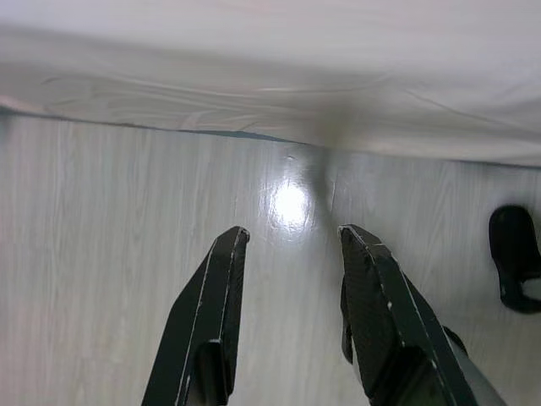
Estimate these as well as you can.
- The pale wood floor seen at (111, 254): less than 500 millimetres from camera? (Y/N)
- N
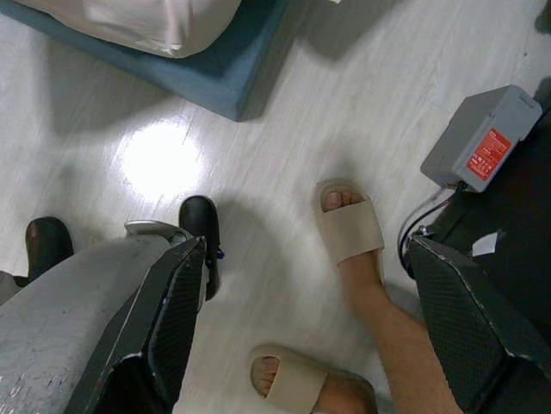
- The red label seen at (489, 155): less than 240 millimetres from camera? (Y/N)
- N
